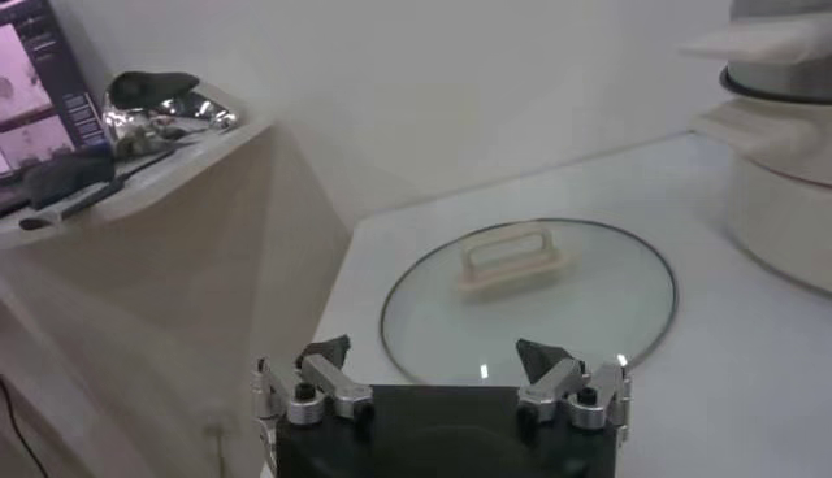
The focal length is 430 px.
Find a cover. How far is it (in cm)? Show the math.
Location: (533, 299)
Endpoints: (378, 329), (672, 273)
Size in the image = sqrt((672 - 378)^2 + (329 - 273)^2) = 299 px
Real size: about 28.7 cm
Depth = focal length * real size / size in the image = 430 * 28.7 / 299 = 41.3 cm
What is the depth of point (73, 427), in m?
0.896
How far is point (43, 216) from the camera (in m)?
0.346
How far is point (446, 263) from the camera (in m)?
0.520
